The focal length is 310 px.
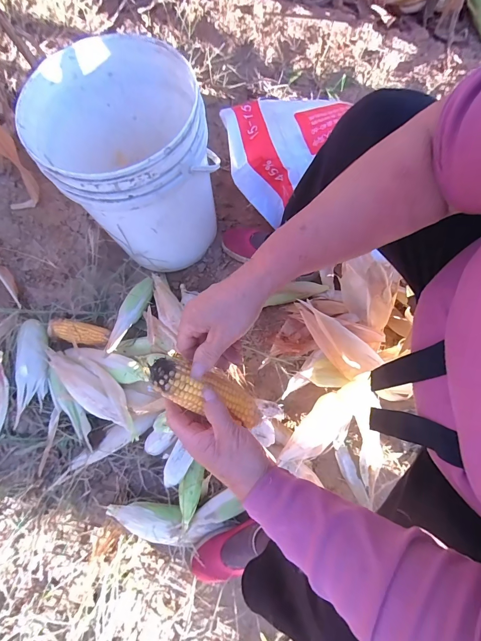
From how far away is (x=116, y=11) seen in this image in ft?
3.418

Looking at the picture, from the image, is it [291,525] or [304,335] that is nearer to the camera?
[291,525]

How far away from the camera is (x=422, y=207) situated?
0.952 ft

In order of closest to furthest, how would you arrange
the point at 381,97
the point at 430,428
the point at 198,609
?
the point at 430,428 < the point at 381,97 < the point at 198,609

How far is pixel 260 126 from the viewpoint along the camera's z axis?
2.271 feet

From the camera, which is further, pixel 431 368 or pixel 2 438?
pixel 2 438

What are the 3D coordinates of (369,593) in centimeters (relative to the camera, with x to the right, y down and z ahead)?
(10.3, 21.8, 24.9)

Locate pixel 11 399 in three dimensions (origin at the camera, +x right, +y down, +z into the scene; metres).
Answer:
(-0.531, 0.183, 0.722)

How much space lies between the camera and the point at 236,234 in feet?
2.644

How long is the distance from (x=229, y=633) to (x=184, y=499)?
30.3 cm

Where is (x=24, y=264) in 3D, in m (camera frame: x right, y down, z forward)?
(-0.568, -0.148, 0.822)

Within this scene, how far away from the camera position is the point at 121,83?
61.6 centimetres

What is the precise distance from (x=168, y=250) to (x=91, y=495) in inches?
22.41

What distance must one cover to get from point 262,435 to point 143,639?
488mm

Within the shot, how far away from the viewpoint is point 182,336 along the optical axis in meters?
0.334

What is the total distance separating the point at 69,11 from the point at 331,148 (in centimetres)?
121.1

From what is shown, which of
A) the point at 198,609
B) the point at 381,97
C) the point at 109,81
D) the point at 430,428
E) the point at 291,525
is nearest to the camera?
the point at 291,525

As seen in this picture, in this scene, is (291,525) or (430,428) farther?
(430,428)

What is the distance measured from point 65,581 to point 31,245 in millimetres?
791

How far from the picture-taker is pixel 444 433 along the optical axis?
307 millimetres

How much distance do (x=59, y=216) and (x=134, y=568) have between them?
0.883m

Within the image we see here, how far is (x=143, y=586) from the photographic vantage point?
68.6 centimetres

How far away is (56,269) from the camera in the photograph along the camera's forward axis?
2.662 ft
